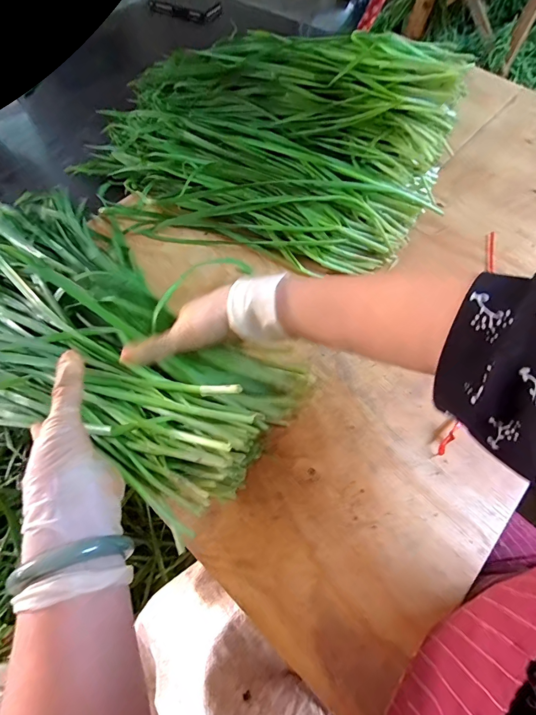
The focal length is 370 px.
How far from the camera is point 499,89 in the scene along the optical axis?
669 millimetres

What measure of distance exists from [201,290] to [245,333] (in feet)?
0.651

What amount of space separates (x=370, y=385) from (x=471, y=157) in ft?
1.464

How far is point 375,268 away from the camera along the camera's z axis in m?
0.460

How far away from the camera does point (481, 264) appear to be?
489 mm

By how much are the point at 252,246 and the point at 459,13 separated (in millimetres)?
2115

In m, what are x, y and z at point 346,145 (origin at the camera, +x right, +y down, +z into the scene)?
(0.104, -0.278, 0.482)

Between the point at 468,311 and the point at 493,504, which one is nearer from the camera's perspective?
the point at 468,311

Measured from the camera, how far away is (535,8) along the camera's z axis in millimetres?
1209

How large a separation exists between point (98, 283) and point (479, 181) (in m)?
0.569

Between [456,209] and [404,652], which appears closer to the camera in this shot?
[404,652]

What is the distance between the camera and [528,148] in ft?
1.990

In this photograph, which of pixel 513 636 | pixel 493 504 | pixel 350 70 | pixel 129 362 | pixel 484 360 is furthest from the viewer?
pixel 350 70

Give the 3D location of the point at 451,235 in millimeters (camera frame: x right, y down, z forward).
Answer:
(255, -170, 510)

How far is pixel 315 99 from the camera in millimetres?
468

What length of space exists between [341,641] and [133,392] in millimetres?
268

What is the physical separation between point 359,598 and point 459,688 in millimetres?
145

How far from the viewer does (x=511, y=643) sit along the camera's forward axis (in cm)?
16.8

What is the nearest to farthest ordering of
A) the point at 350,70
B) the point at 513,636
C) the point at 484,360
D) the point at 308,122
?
the point at 513,636 < the point at 484,360 < the point at 350,70 < the point at 308,122

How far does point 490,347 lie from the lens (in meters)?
0.209

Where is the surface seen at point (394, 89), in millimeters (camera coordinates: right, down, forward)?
(147, -311, 426)

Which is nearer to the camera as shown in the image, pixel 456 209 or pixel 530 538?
pixel 530 538

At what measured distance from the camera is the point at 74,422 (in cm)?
25.8
